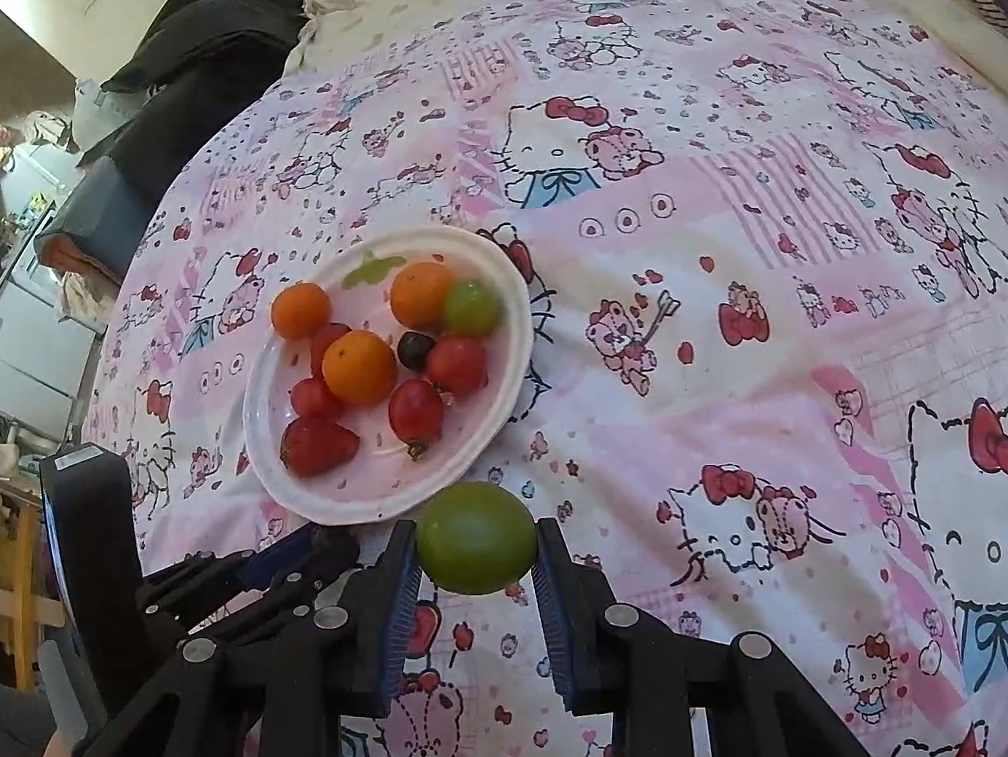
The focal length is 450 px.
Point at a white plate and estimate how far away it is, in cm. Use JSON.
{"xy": [378, 485], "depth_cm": 24.1}
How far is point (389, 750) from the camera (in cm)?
16.8
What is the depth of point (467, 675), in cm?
17.7
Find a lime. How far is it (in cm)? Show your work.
Position in the image: (476, 531)
Endpoints: (416, 541), (535, 535)
Size in pixels = √((535 - 416)² + (541 - 535)²) = 119 px
True size ≈ 3.0 cm
Depth = focal length · true size / size in pixels = 450 · 3.0 / 119 = 11.3 cm
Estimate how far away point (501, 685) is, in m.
0.167
